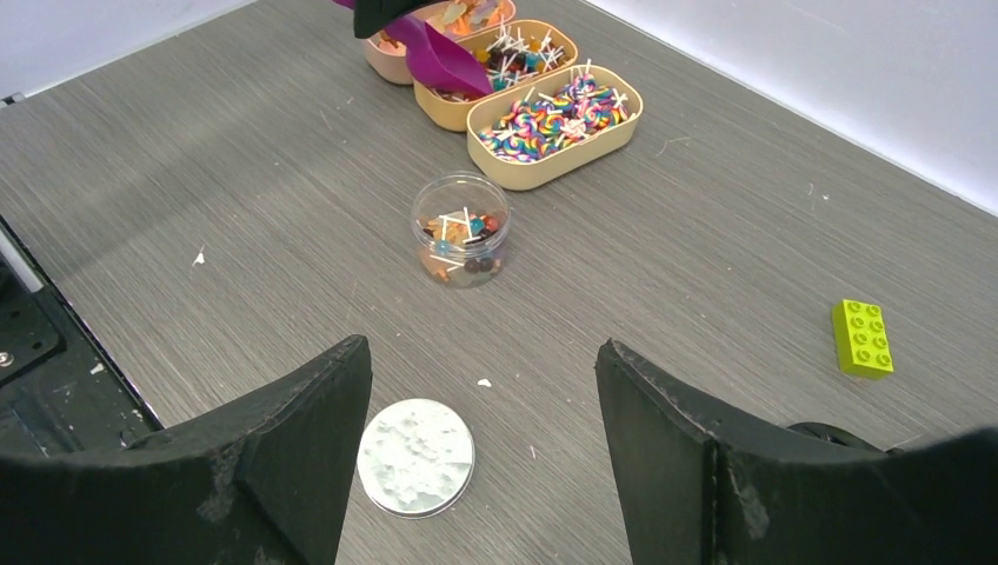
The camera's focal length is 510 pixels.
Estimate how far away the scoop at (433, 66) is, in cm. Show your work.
True size ~ 5.0 cm
Edges: (422, 83), (451, 40)
Size in the image = sqrt((451 - 422)**2 + (83 - 40)**2) = 52 px
Depth = focal length * true size / size in the image = 510 * 5.0 / 52 = 49.0 cm
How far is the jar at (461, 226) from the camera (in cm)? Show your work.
True size ~ 10.1 cm
Edges: (461, 172), (461, 287)
Size in the image = 287 - 172 = 115 px
Depth = focal length * true size / size in the image = 510 * 10.1 / 115 = 44.8 cm
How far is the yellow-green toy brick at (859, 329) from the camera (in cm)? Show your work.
True size ~ 6.7 cm
Edges: (855, 302), (868, 378)
Size in the image = sqrt((868 - 855)**2 + (378 - 302)**2) = 77 px
Depth = focal length * true size / size in the image = 510 * 6.7 / 77 = 44.4 cm
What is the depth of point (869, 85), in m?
0.56
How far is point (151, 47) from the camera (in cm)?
60.9
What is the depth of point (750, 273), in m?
0.48
